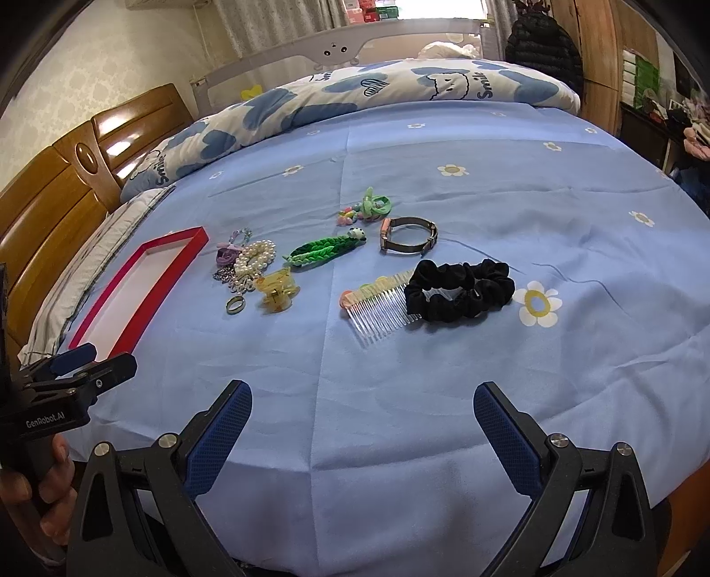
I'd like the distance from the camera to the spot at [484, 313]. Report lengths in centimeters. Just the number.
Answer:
20.4
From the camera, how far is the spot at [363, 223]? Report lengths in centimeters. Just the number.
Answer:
33.8
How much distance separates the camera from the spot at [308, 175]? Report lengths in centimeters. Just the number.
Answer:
48.4
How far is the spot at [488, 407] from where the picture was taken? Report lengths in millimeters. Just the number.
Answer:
97
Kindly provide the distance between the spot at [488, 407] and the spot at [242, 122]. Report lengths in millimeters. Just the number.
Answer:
1085
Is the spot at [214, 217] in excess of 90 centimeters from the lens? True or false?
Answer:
False
